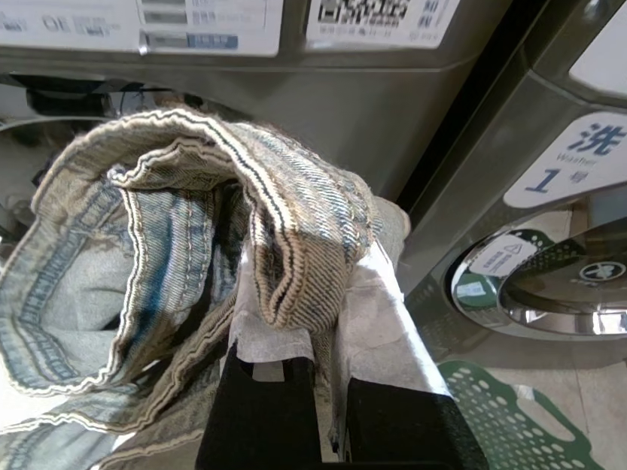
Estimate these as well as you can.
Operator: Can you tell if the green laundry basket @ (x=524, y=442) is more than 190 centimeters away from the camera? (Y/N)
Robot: N.
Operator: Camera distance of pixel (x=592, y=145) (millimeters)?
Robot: 450 millimeters.
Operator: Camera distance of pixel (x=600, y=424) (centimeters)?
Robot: 118.1 centimeters.
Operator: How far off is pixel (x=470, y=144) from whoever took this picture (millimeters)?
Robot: 508 millimeters.
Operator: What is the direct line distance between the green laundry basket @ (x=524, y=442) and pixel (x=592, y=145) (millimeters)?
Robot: 681 millimeters.
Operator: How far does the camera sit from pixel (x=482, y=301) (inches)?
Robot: 30.6 inches.
